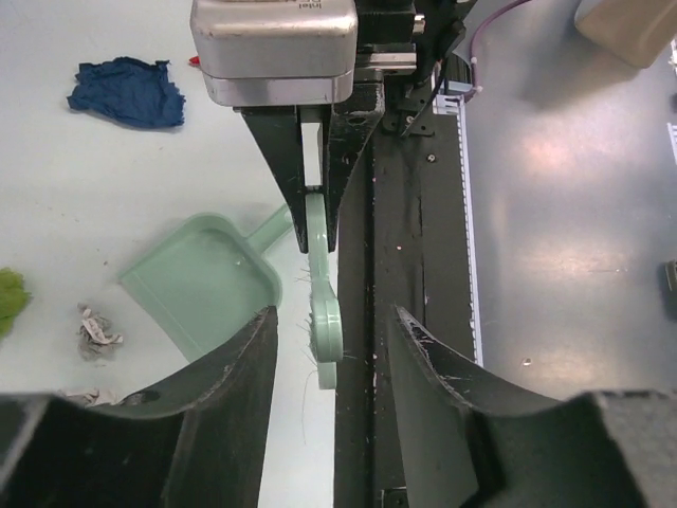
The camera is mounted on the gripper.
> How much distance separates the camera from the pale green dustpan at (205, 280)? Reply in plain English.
The camera sees the pale green dustpan at (205, 280) at a depth of 17.5in.
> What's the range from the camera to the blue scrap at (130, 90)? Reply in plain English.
Along the camera's viewing axis, the blue scrap at (130, 90) is 18.9in out.
